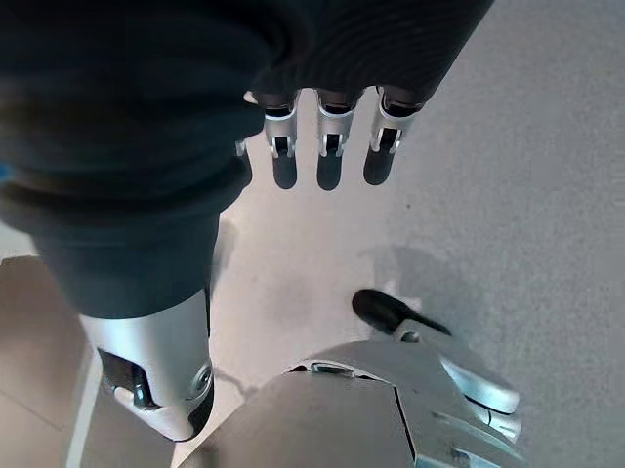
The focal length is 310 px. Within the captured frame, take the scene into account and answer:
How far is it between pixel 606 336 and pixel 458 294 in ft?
0.761

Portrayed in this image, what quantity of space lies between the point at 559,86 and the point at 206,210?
0.805m

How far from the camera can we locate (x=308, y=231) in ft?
2.365

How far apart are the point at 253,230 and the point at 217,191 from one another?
700 millimetres

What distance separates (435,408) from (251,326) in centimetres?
57.9

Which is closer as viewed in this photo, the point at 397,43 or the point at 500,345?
the point at 397,43

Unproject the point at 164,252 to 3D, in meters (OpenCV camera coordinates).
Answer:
(-0.033, 0.001, 0.077)

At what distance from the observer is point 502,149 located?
24.17 inches

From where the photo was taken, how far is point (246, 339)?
724 millimetres

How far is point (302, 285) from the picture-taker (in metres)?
0.705

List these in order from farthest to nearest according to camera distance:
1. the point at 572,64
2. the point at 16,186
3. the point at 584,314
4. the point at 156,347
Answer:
the point at 572,64
the point at 584,314
the point at 156,347
the point at 16,186

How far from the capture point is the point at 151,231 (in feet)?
0.230

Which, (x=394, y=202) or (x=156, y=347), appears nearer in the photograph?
(x=156, y=347)

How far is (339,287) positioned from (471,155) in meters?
0.383

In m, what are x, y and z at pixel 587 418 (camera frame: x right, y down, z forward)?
(0.479, 0.282, 0.501)

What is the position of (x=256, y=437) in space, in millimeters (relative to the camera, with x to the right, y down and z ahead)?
(-21, 100, 164)

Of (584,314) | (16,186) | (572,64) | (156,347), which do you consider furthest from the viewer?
(572,64)

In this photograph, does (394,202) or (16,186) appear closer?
(16,186)

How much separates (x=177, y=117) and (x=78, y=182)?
0.92 inches

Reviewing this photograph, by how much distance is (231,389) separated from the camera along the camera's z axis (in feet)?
2.353

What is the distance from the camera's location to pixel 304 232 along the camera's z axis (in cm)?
72.4

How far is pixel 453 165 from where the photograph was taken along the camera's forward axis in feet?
2.100

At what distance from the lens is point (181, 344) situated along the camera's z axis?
0.104 metres
